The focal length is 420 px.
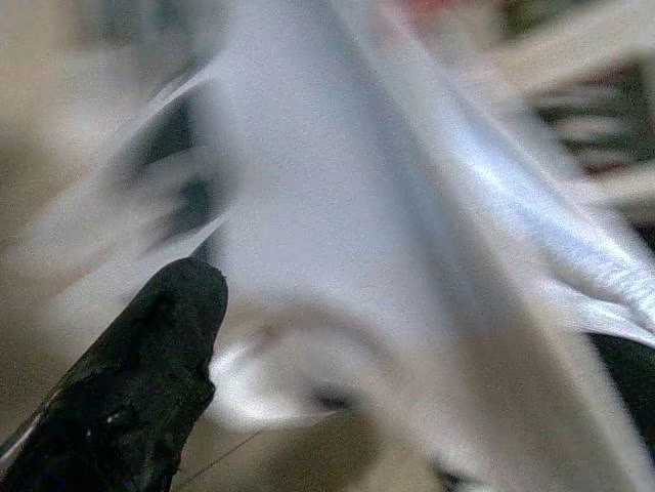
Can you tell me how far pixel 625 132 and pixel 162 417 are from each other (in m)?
1.14

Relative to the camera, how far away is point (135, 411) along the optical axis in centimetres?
6.4

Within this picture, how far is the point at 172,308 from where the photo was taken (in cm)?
8.0

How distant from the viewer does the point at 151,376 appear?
69mm

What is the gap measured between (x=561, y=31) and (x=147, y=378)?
3.760 ft

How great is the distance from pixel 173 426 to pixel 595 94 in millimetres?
1131

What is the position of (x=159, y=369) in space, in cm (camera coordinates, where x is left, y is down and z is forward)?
(2.8, 2.2, 7.1)

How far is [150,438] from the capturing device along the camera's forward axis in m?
0.06

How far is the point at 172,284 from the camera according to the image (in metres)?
0.08

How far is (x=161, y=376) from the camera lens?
70 millimetres

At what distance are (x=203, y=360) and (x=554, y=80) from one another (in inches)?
42.81

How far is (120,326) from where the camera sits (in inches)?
2.89

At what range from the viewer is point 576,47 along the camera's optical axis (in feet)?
2.96

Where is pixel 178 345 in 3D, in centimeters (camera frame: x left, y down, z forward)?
(2.7, 1.9, 7.6)

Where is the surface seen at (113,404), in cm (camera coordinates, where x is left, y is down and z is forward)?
(3.2, 2.4, 6.2)

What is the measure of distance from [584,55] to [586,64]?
1.8 centimetres

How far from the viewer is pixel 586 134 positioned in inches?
37.80
